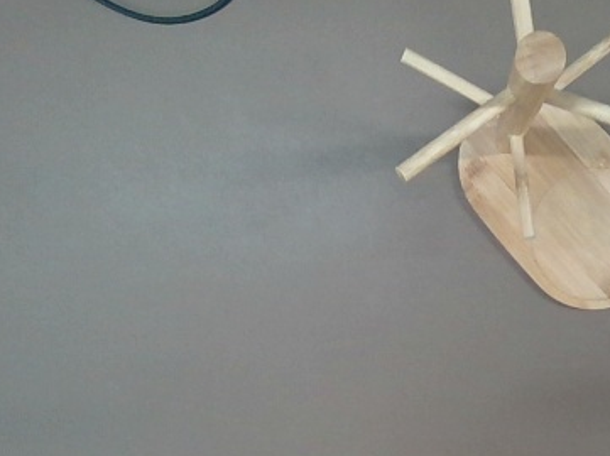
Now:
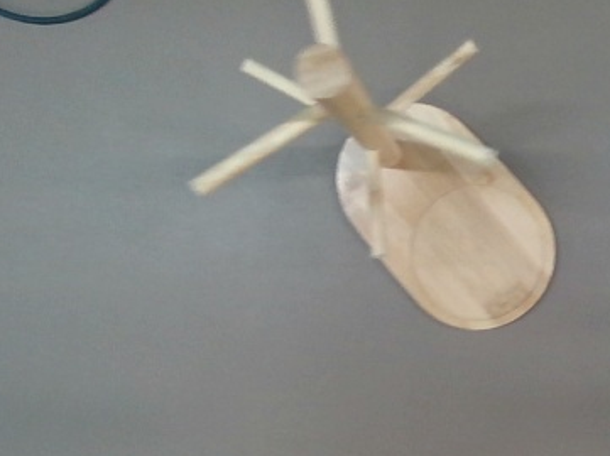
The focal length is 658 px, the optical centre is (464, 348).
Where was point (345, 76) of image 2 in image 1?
[561, 61]
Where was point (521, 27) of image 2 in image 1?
out of view
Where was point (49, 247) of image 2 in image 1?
[177, 240]
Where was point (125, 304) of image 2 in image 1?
[250, 294]
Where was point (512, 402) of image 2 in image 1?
out of view
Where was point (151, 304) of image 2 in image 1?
[275, 293]
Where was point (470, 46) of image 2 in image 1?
out of view
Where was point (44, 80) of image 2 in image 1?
[171, 77]
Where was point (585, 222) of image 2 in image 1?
out of view
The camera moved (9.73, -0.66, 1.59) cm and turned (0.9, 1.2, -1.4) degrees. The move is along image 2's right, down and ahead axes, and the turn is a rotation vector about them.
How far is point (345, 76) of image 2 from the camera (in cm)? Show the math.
Same point in image 1: (561, 61)
Lens distortion: small
Corrected for the turn = (561, 61) rotated by (-0.9, -1.2, 1.4) degrees = (553, 76)
Disparity in x = 553 - 345 = 208 px
Pixels from centre = 553 - 464 = 89 px
Depth = (focal length * move right - pixels from centre * move ahead) / disparity = (658 * 9.73 - 89 * 1.59) / 208 = (6402.34 - 141.51) / 208 = 6260.83 / 208 = 30.1 cm
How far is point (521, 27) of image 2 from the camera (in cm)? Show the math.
Same point in image 1: out of view, so can't triangulate
Depth ≈ 56.3 cm
